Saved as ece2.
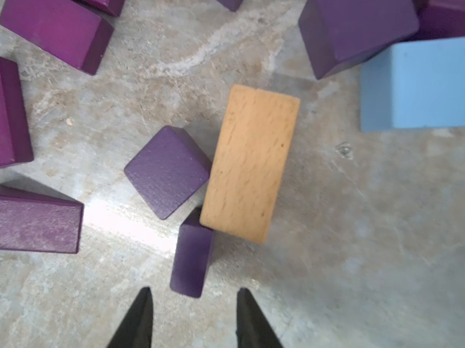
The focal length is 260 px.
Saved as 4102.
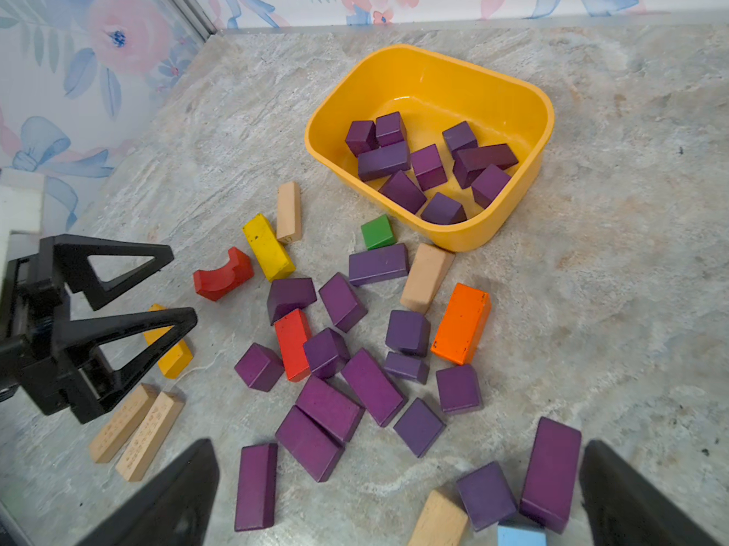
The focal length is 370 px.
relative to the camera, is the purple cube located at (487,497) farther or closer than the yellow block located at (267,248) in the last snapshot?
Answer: Closer
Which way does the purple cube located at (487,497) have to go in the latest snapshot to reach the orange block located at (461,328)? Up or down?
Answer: Up
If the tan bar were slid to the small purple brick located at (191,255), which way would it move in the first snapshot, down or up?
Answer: Down
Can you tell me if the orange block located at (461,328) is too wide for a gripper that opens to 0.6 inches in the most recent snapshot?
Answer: Yes
